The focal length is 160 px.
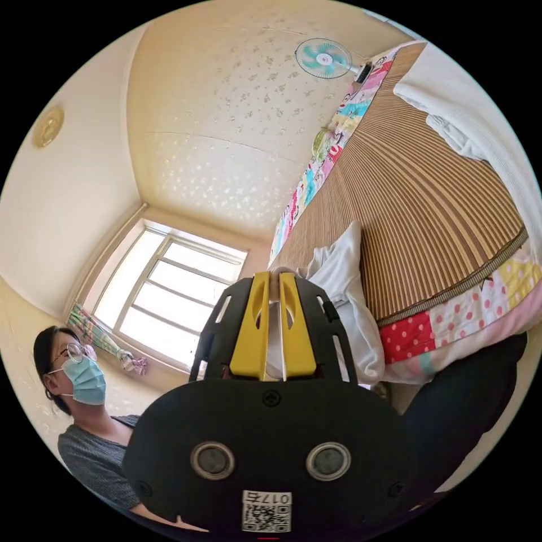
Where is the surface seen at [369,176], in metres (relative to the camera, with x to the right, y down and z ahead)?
(0.284, -0.289, 0.354)

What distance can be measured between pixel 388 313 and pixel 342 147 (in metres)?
0.87

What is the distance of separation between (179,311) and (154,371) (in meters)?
0.85

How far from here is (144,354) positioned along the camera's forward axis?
4.644 feet

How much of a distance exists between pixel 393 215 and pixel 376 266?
111 millimetres

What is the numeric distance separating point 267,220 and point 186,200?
4.193ft

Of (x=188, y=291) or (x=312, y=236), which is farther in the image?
(x=188, y=291)

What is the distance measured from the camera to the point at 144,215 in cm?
211.4

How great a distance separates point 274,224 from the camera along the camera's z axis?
213.7 centimetres

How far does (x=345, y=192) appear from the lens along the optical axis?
0.49m

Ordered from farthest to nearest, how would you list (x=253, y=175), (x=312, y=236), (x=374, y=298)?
(x=253, y=175), (x=312, y=236), (x=374, y=298)

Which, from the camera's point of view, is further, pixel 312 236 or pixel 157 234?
pixel 157 234

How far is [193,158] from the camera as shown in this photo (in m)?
1.44

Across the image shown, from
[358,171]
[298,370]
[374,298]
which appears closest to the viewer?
[298,370]

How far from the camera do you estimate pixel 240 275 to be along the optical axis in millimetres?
2166

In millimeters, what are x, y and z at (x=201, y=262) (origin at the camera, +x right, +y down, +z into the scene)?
(-1094, -212, 2298)

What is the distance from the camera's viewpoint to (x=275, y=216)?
2016mm

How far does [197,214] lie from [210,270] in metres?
0.91

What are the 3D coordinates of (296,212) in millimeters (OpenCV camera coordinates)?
(202, -541, 1254)

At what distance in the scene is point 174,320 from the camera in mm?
1806

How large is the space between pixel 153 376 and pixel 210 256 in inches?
74.12

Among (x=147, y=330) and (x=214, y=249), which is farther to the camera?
(x=214, y=249)

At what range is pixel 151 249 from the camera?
215.0 cm
